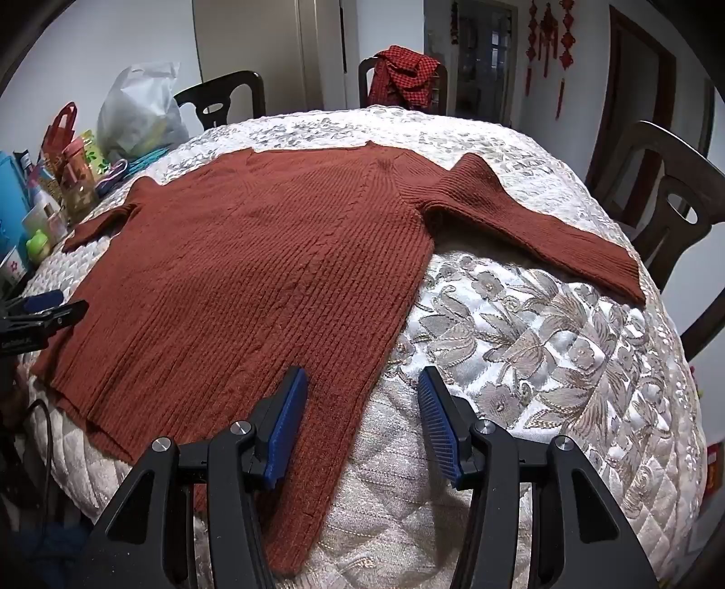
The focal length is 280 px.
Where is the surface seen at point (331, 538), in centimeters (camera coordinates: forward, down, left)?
(8.0, 9.2, 1.1)

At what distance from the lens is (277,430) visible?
78 mm

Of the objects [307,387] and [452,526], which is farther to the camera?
[307,387]

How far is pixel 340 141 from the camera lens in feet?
1.244

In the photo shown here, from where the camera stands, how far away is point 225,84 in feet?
2.141

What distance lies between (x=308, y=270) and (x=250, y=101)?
3.098 feet

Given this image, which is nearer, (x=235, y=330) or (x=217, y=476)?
(x=217, y=476)

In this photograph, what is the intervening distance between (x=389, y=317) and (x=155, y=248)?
0.703ft

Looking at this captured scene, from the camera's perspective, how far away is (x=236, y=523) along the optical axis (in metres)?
0.041

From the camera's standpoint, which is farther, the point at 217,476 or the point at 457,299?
the point at 457,299

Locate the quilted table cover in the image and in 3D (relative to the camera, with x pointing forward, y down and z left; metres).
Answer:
(544, 326), at (0.142, 0.014, -0.111)

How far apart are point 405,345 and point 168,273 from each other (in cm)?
17.3

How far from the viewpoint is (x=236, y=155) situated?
0.348 m

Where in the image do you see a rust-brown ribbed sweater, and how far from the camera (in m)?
[254, 263], 0.170 m

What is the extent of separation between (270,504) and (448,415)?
0.077 metres

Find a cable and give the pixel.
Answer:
(49, 438)

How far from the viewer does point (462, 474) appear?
0.062m

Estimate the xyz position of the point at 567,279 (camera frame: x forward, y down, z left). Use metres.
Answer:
(0.167, -0.018, -0.156)

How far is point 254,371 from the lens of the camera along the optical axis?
0.124 m

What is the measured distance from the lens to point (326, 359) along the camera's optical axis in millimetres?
129
